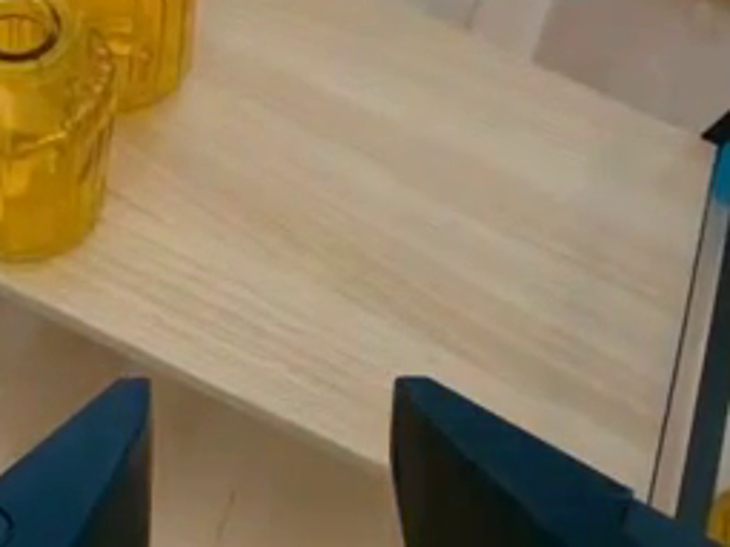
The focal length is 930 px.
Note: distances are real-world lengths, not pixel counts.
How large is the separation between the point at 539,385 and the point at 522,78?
136 millimetres

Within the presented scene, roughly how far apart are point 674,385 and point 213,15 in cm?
23.0

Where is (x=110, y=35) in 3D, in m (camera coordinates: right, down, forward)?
(-0.087, -0.082, 0.306)

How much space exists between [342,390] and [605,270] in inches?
4.77

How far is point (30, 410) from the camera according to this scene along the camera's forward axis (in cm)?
43.0

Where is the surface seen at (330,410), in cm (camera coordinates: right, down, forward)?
(-1.3, 4.7, 32.5)

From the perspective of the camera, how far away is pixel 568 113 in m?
0.411

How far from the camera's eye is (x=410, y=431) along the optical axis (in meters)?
0.101

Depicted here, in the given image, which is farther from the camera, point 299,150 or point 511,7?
point 511,7

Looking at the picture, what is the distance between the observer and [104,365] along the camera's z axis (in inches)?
17.76

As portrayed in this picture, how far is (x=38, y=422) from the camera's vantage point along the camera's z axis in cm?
42.9

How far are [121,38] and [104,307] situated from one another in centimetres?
9.4

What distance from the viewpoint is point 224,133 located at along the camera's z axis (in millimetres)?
359

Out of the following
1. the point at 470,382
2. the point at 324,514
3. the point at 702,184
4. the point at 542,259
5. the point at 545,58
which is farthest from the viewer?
the point at 545,58

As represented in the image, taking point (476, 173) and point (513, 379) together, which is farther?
point (476, 173)

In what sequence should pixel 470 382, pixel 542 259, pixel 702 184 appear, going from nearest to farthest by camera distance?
pixel 470 382, pixel 542 259, pixel 702 184

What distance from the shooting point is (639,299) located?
383mm

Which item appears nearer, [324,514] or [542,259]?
[542,259]

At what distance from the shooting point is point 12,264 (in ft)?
1.008

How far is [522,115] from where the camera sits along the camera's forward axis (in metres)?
0.404

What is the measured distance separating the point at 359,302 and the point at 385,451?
55 millimetres

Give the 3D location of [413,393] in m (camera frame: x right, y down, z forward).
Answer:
(0.005, 0.013, 0.104)

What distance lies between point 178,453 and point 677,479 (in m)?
0.225
